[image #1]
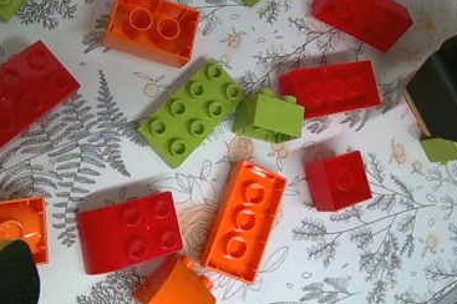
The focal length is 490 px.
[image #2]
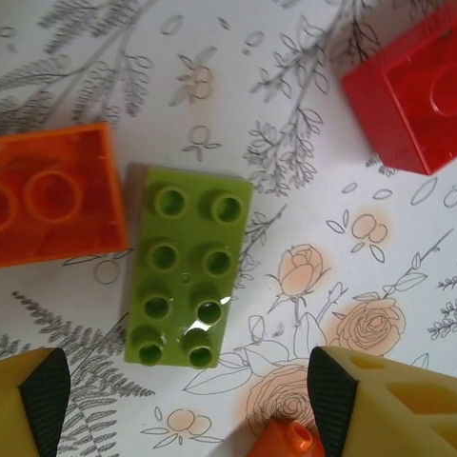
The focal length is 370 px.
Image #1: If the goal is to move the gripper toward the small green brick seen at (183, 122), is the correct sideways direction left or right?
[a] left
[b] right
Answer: a
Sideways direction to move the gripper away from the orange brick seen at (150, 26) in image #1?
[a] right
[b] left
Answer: a
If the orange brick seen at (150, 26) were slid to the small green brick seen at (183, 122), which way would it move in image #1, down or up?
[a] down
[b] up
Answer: a
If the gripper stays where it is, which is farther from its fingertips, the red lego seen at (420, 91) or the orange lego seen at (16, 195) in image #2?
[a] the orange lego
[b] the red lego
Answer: b
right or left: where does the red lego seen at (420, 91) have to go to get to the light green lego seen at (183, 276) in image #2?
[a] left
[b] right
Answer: a
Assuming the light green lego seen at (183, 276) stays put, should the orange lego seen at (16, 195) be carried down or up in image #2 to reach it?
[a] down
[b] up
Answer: a
